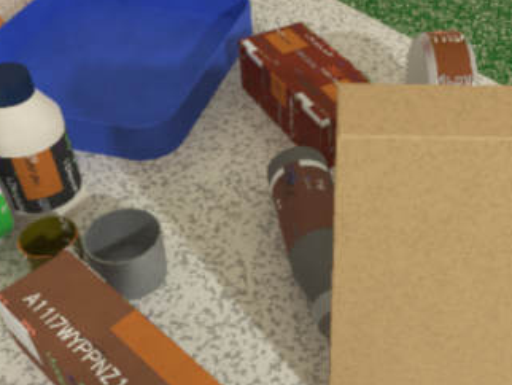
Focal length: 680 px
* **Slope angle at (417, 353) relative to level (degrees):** 90 degrees
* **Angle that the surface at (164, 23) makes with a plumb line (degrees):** 90 degrees
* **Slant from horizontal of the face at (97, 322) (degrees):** 0 degrees
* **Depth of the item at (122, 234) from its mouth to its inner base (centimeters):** 3.2 centimetres
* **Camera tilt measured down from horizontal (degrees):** 42 degrees
